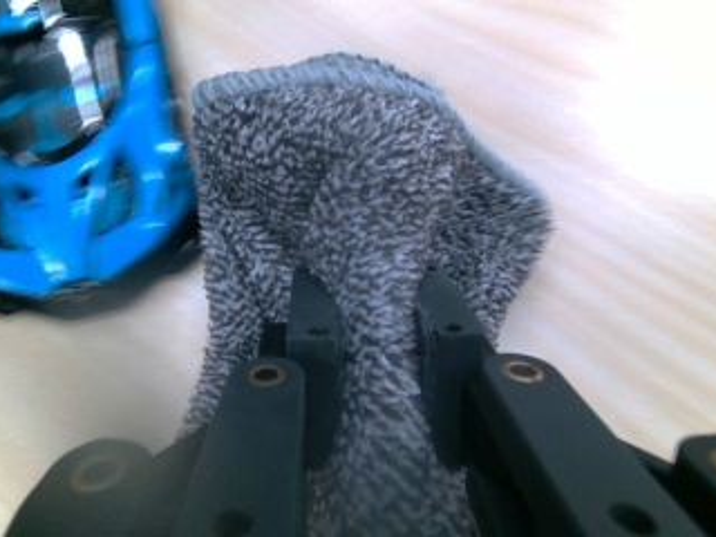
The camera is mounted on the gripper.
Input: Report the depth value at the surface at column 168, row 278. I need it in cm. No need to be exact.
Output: 13
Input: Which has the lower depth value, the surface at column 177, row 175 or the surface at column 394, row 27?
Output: surface at column 177, row 175
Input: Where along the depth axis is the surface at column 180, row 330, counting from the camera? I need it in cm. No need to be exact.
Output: 12
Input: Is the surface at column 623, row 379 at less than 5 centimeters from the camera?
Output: No.
